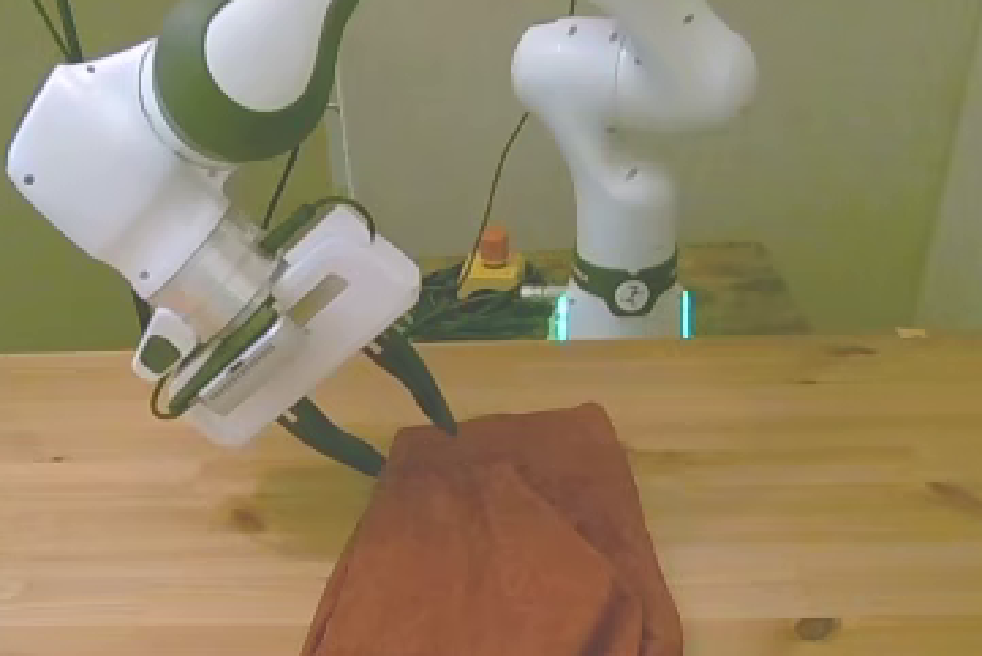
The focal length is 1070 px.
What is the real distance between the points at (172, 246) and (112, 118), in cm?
8.3
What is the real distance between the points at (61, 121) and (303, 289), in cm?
17.5
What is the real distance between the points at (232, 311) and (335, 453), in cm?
15.0
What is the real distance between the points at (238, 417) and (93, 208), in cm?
18.5
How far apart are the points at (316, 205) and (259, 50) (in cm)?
11.7
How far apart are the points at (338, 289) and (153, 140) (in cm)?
14.6
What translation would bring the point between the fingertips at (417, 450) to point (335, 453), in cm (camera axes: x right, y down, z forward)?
-6.0, 0.2, -0.7
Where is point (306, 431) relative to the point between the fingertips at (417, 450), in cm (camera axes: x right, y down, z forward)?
-8.0, -1.4, -1.8
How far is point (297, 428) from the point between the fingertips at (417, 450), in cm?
9.0
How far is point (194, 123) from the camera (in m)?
0.60
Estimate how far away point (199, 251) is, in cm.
67.1
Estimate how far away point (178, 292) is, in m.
0.68
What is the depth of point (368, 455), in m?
0.81
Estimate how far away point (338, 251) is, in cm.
68.4
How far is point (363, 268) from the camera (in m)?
0.69
